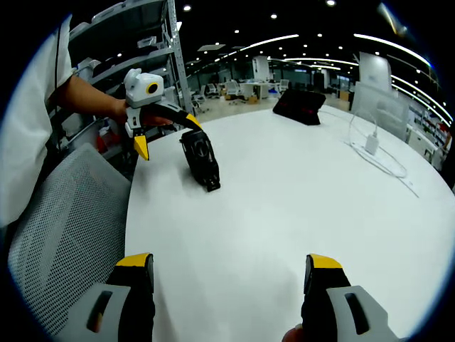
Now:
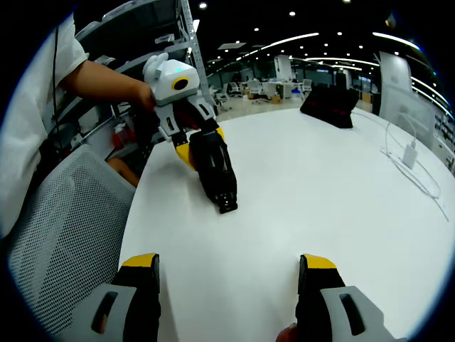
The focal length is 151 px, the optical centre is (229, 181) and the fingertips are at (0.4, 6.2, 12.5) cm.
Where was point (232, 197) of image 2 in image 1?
[216, 180]
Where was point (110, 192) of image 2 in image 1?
[109, 186]
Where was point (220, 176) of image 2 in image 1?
[207, 163]
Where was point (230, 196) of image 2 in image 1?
[214, 178]
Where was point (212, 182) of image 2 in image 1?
[201, 169]
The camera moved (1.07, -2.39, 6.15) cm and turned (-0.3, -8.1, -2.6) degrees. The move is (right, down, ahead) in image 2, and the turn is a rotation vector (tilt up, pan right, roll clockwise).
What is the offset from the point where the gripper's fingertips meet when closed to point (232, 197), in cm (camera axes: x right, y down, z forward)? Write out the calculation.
In image 1: (216, 180)
Lens distortion: small
Without the rotation = (216, 180) rotated by (0.3, 8.1, 2.6) degrees = (237, 179)
Disparity in y = 179 - 197 = -18 px
Pixels from centre = 179 - 181 = -2 px
Depth = (focal length * move down - pixels from centre * move ahead) / disparity = (151 * (-2.39) - (-2) * 6.15) / (-18) = (-360.89 - (-12.3)) / (-18) = -348.59 / (-18) = 19.4 cm
Right of the camera = (x - centre x) * depth / focal length = (232 - 229) * 19.4 / 151 = 0.4 cm
Down from the camera = (y - centre y) * depth / focal length = (197 - 181) * 19.4 / 151 = 2.1 cm
Offset = (right, down, depth) - fingertips = (0.4, 2.1, 19.4) - (0.4, 6.2, 12.5) = (0.0, -4.1, 6.9) cm
Would the fingertips close on that exact spot? no
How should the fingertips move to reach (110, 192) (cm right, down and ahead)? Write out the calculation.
In image 1: (109, 186)
Lens distortion: noticeable, but triangulation still works here
Without the rotation = (109, 186) rotated by (0.3, 8.1, 2.6) degrees = (140, 180)
Disparity in x = 140 - 110 = 30 px
Pixels from centre = 140 - 229 = -89 px
Depth = (focal length * move right - pixels from centre * move ahead) / disparity = (151 * 1.07 - (-89) * 6.15) / 30 = (161.57 - (-547.35)) / 30 = 708.92 / 30 = 23.6 cm
Right of the camera ≈ -24.1 cm
Down from the camera ≈ 2.3 cm
Offset = (right, down, depth) - fingertips = (-24.1, 2.3, 23.6) - (0.4, 6.2, 12.5) = (-24.5, -3.9, 11.1) cm
Would the fingertips close on that exact spot? no
